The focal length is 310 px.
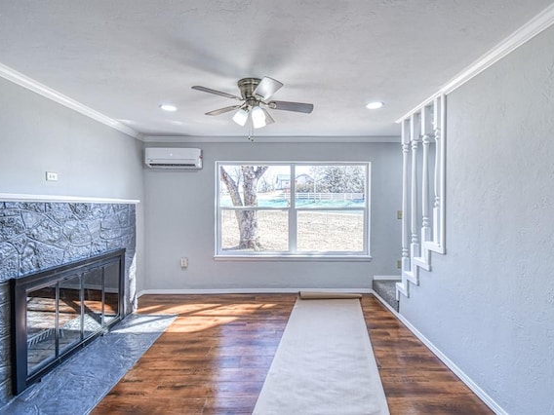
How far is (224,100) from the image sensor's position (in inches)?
114

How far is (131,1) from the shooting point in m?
1.49

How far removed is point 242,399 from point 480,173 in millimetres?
2233

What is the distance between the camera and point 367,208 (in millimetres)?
4573

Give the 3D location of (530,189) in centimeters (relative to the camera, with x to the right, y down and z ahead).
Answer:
(139, -10, 169)

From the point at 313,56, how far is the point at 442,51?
80cm

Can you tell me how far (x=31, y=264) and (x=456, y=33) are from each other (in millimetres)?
3150

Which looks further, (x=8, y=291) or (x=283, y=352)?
(x=283, y=352)

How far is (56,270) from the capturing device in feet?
8.19

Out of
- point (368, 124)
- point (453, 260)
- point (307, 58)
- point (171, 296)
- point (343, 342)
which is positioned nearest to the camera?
point (307, 58)

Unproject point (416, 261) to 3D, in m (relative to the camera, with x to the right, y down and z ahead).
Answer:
(1.35, 0.52, 2.99)

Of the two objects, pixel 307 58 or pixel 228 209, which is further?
pixel 228 209

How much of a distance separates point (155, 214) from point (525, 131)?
4235mm

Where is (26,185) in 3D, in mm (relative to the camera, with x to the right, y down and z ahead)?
(-1974, -173, 2507)

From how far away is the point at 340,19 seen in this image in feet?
5.30

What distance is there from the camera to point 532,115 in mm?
1688

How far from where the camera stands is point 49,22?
1674 mm

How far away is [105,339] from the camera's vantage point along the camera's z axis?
121 inches

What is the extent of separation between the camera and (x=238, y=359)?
265 centimetres

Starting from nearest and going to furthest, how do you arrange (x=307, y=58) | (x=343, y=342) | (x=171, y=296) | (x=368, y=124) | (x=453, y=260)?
1. (x=307, y=58)
2. (x=453, y=260)
3. (x=343, y=342)
4. (x=368, y=124)
5. (x=171, y=296)

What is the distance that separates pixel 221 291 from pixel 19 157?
291 cm

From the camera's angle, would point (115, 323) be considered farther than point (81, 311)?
Yes

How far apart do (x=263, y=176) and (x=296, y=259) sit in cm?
131
